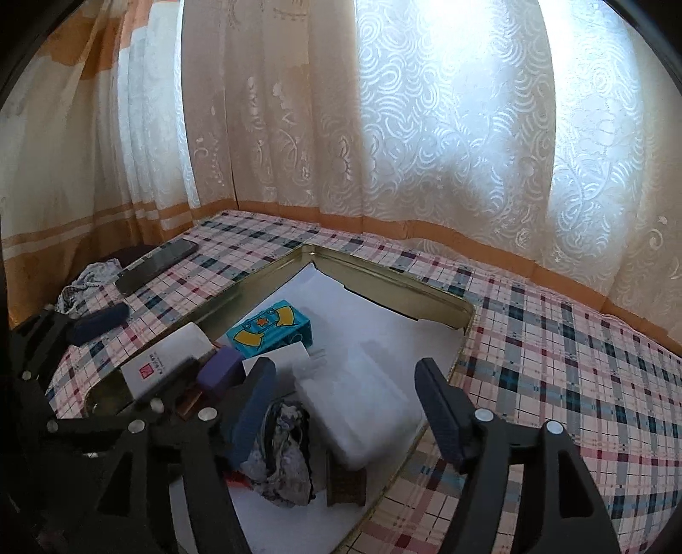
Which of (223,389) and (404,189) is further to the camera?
(404,189)

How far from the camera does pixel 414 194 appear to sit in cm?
36.6

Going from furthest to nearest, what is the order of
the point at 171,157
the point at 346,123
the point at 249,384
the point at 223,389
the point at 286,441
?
1. the point at 171,157
2. the point at 346,123
3. the point at 223,389
4. the point at 286,441
5. the point at 249,384

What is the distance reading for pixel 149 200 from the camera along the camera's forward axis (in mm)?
662

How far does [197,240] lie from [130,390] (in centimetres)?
37.6

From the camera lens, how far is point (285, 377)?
0.18 m

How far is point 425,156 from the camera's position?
32.6 cm

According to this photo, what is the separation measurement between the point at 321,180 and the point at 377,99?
0.17m

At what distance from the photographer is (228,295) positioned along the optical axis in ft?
0.75

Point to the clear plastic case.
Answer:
(358, 405)

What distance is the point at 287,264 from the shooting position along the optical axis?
0.909 ft

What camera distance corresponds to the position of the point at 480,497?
0.04m

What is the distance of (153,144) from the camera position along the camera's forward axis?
18.67 inches

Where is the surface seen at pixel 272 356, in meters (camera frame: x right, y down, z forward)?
(-0.051, 0.045, 0.179)

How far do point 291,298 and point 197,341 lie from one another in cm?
12.1

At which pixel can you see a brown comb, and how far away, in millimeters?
[345,481], 127 millimeters

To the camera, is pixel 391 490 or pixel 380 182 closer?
pixel 391 490

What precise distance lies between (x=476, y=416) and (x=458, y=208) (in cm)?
34.0

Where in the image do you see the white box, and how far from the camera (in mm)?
(166, 362), 155 mm

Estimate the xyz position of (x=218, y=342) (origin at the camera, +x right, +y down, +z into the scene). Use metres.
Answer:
(-0.114, 0.044, 0.216)
